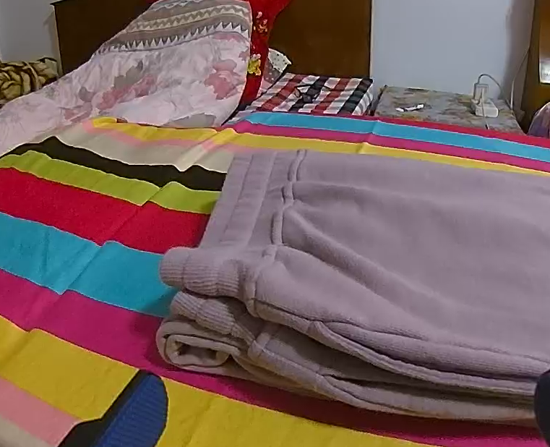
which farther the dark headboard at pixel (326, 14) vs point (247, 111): the dark headboard at pixel (326, 14)
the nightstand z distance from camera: 55.5 in
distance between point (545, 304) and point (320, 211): 5.4 in
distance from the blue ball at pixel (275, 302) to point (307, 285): blue ball not visible
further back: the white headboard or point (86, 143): can't see any white headboard
